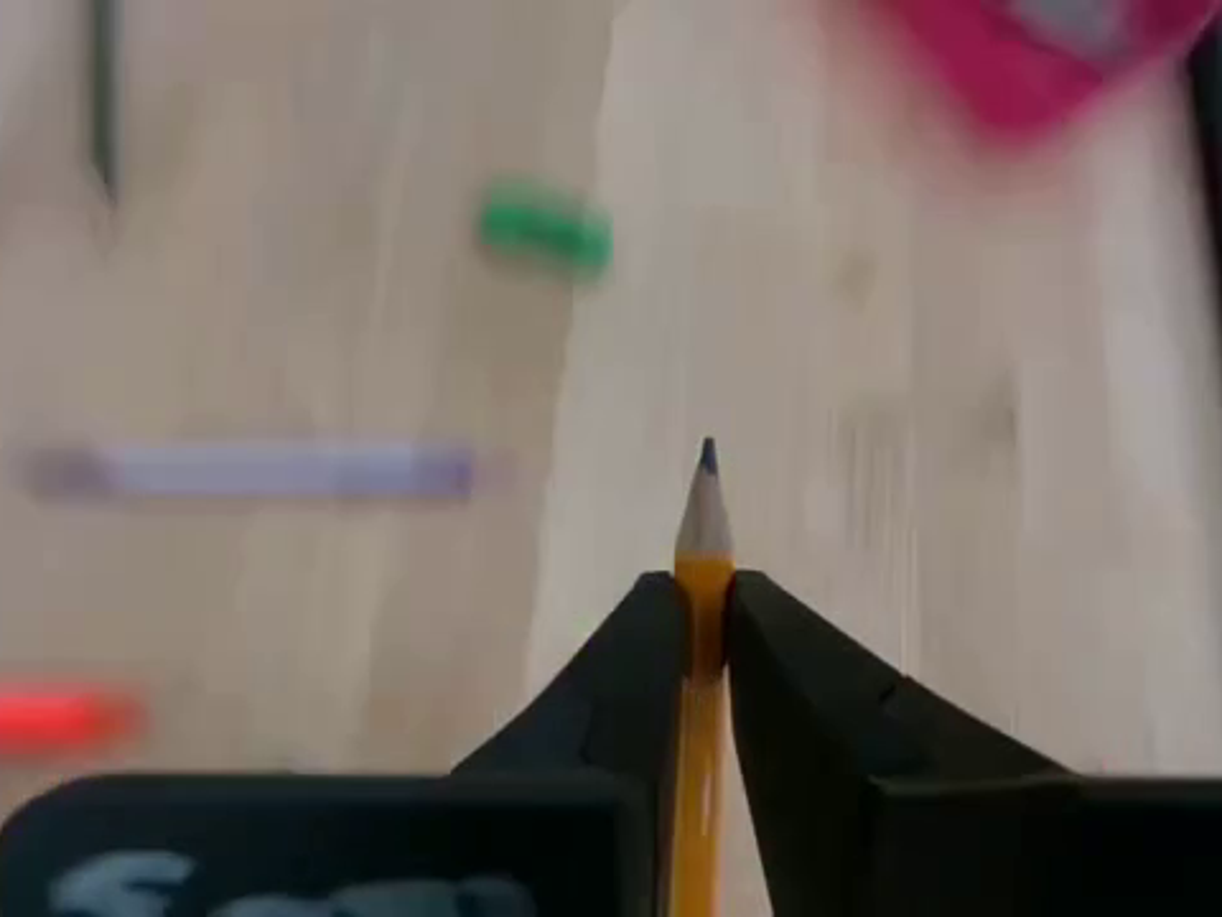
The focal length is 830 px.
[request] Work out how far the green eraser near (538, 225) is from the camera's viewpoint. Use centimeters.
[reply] roughly 30.2 centimeters
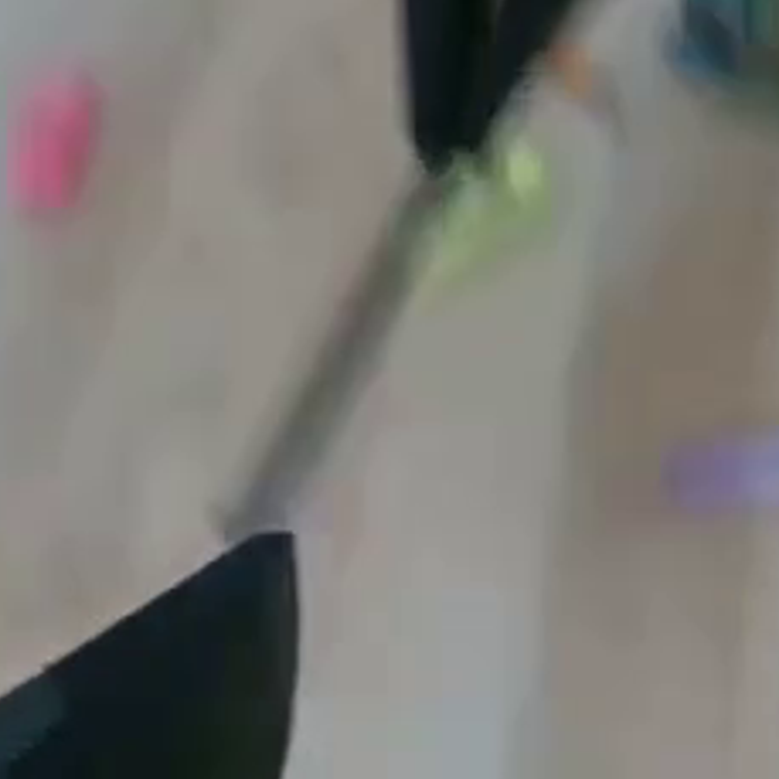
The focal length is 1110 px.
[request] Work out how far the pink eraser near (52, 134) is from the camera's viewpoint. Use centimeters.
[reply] roughly 36.5 centimeters
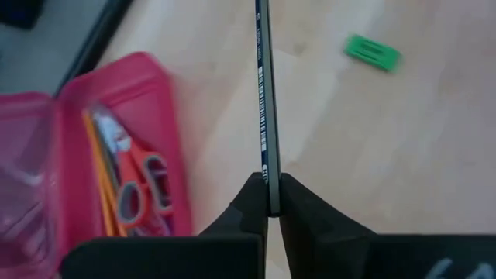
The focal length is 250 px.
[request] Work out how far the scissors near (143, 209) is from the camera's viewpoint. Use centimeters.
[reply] roughly 24.4 centimeters
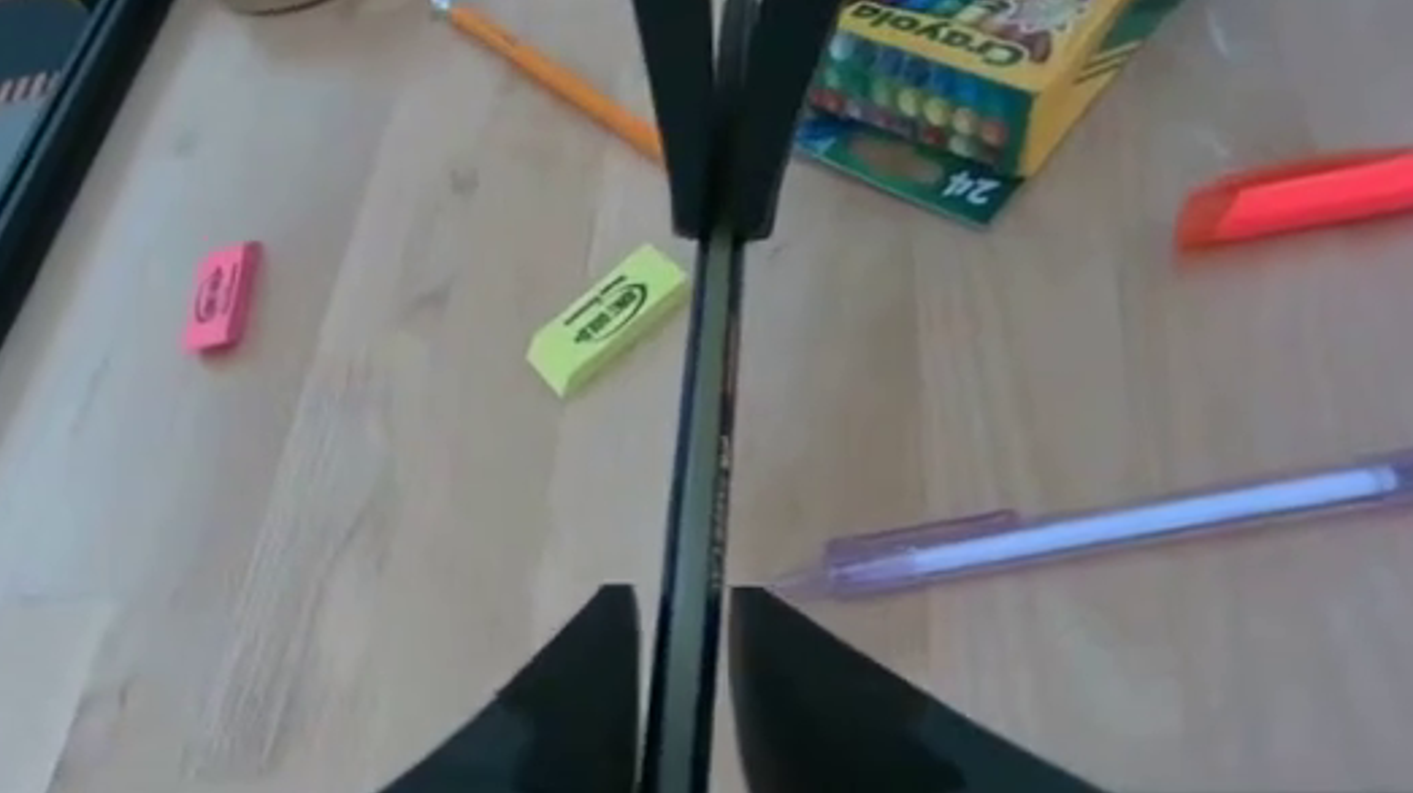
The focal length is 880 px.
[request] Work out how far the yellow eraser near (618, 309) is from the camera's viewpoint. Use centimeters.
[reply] roughly 24.8 centimeters
